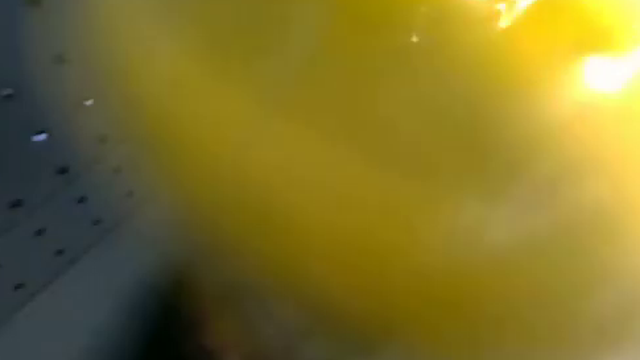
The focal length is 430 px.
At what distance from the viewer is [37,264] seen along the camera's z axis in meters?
0.21

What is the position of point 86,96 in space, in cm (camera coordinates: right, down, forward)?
(-10.7, -3.8, 19.3)

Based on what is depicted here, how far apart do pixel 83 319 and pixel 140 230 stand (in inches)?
2.32

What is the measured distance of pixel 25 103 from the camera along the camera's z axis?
0.558 feet

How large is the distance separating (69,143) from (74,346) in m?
0.10

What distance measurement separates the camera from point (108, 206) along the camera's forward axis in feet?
0.78

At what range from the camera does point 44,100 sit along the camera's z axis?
176 mm

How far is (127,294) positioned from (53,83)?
0.383 feet

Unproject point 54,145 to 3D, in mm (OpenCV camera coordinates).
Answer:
(-121, -16, 190)

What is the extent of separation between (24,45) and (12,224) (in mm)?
85

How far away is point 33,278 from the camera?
0.22 m

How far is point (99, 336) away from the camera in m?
0.21

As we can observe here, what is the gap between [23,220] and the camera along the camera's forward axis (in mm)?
194

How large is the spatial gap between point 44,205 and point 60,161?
24 mm

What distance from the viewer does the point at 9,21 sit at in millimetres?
151

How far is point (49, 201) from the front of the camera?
0.20m

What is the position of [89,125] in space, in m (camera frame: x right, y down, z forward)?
(-0.111, -0.026, 0.202)
